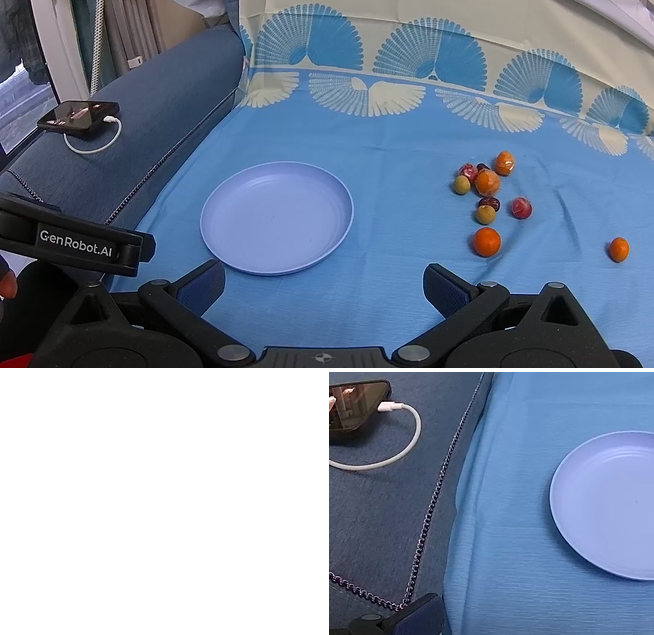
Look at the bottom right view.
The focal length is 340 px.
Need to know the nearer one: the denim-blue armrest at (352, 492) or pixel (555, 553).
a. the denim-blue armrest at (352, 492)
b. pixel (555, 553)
a.

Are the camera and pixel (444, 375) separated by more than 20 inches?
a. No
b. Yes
a.

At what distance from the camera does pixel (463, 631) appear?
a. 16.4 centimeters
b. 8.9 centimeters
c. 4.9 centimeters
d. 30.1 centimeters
d.

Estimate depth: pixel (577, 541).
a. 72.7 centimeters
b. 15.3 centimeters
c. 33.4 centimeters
c.

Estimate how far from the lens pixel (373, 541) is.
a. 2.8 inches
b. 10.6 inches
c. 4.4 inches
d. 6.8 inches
b.

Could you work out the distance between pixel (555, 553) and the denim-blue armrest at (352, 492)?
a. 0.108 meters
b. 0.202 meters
b.

